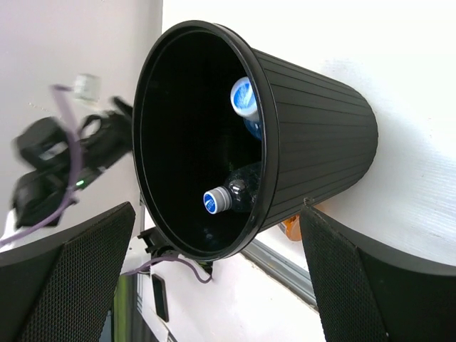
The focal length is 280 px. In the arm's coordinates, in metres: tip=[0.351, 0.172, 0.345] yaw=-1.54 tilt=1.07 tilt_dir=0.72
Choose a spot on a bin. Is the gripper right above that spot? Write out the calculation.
Bin: at (317, 146)
Where the gripper would land: (413, 166)
Offset right in the image ~ -0.033 m
Offset up in the image ~ 0.028 m
Image right, in the arm's axes = (cos(yaw), sin(yaw)) = (cos(-1.54), sin(-1.54)) = (0.031, -1.000)
Image up, in the arm's axes = (-sin(yaw), cos(yaw)) = (1.000, 0.031)
Move = offset right * image right + offset up * image up = -0.033 * (0.031, -1.000) + 0.028 * (1.000, 0.031) = (0.027, 0.034) m
New position = tip + move = (0.351, 0.172) + (0.027, 0.034) = (0.378, 0.206) m
Distance to move = sqrt(0.027**2 + 0.034**2) = 0.043 m
Lined up (within 0.02 m)? 0.043 >= 0.02, so no
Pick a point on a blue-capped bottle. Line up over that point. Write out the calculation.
Blue-capped bottle: at (236, 196)
Where the gripper would land: (413, 166)
Offset right in the image ~ -0.134 m
Offset up in the image ~ -0.036 m
Image right, in the arm's axes = (cos(yaw), sin(yaw)) = (cos(-1.54), sin(-1.54)) = (0.031, -1.000)
Image up, in the arm's axes = (-sin(yaw), cos(yaw)) = (1.000, 0.031)
Move = offset right * image right + offset up * image up = -0.134 * (0.031, -1.000) + (-0.036) * (1.000, 0.031) = (-0.040, 0.133) m
New position = tip + move = (0.351, 0.172) + (-0.040, 0.133) = (0.311, 0.305) m
Distance to move = sqrt((-0.040)**2 + 0.133**2) = 0.139 m
Lined up already (within 0.02 m)? 0.139 >= 0.02, so no
